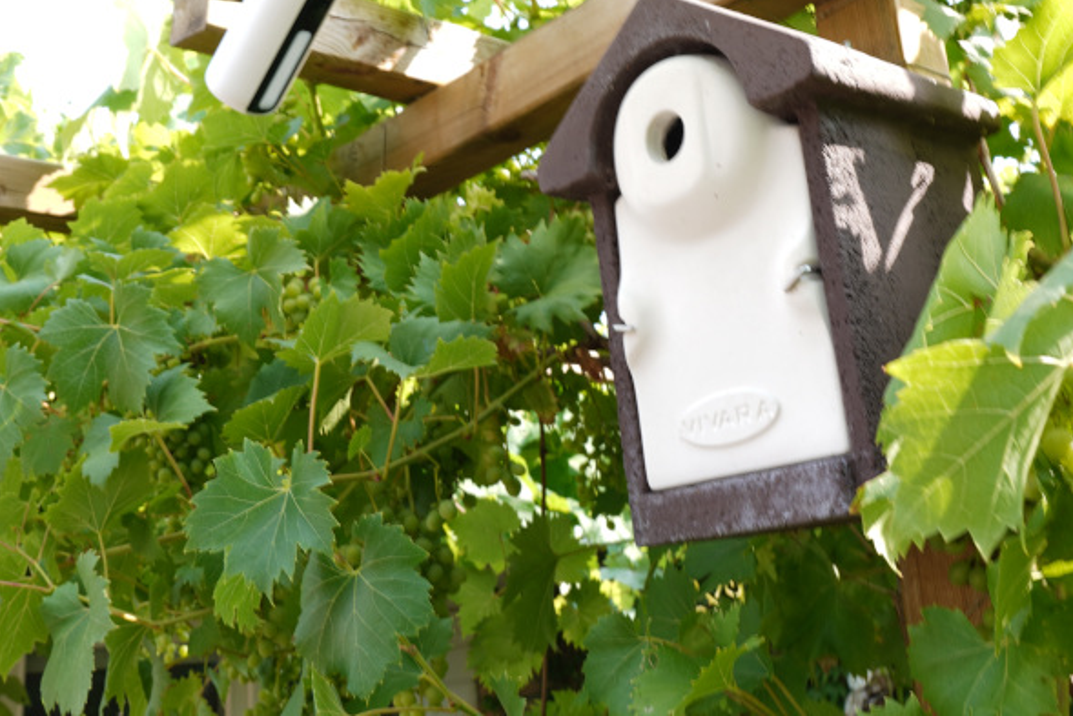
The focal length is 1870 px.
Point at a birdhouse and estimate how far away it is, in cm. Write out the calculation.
Position in the image: (758, 254)
Edges: (742, 534), (769, 26)
Size in the image = sqrt((769 - 742)**2 + (534 - 26)**2) = 509 px
Actual size ~ 26.0 cm
Distance = focal length * actual size / size in the image = 1870 * 26.0 / 509 = 95.5 cm
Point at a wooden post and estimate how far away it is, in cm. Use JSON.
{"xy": [917, 50], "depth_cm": 107.9}
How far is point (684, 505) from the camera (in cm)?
95.9
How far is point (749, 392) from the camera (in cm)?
94.1
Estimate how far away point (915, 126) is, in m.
0.978
